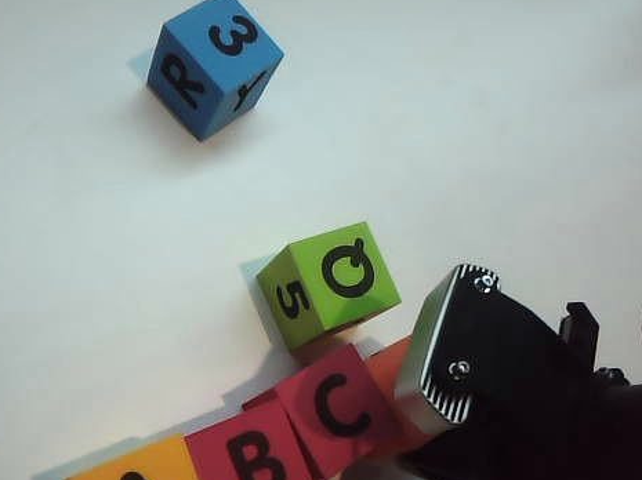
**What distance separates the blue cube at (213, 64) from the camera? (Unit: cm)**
Looks like 34.1 centimetres.

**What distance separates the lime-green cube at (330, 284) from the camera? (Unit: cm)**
Looks like 32.7 centimetres.

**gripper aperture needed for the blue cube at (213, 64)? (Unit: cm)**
I'd say 7.3 centimetres.

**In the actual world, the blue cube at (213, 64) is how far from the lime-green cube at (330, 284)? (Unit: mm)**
Roughly 136 millimetres in a straight line.

